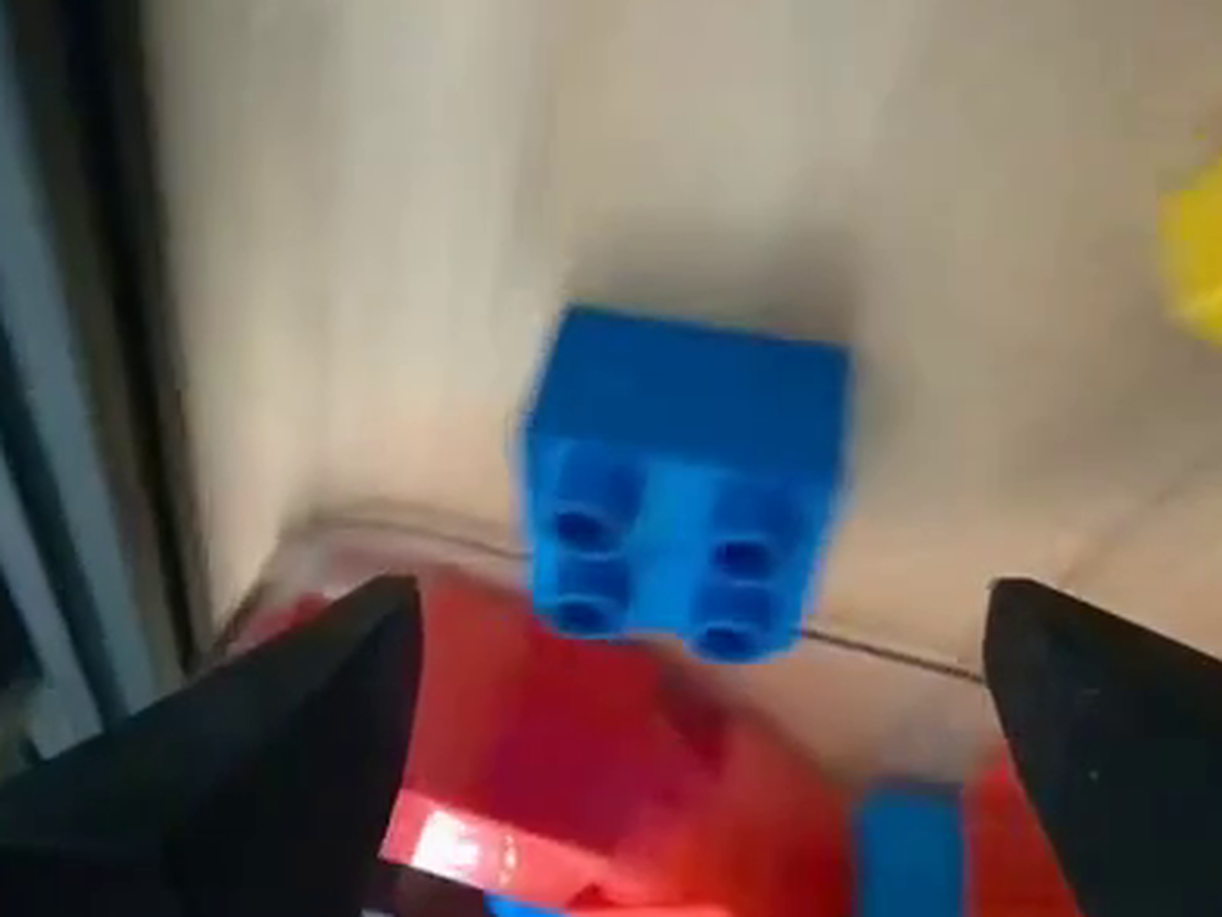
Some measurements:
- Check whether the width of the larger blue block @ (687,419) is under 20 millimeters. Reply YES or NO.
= NO
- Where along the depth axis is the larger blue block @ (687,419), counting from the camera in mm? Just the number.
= 97
